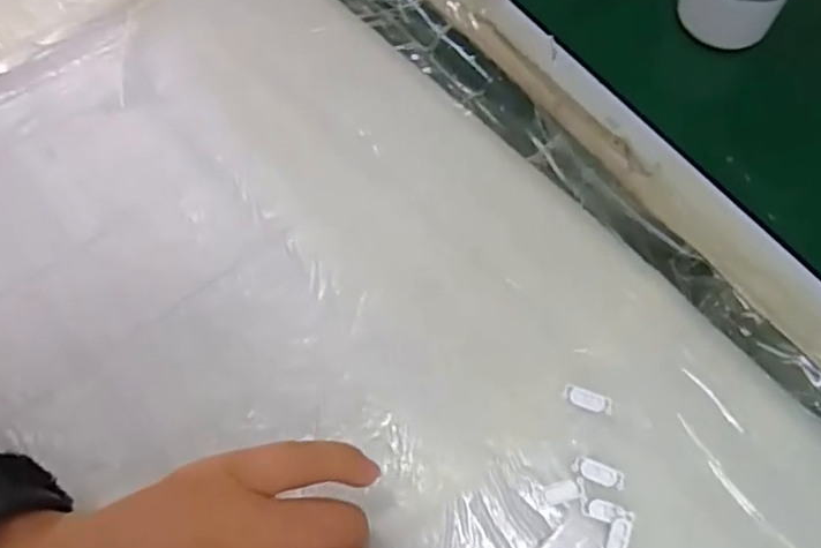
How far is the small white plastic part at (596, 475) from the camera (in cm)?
29.8
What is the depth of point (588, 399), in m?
0.309
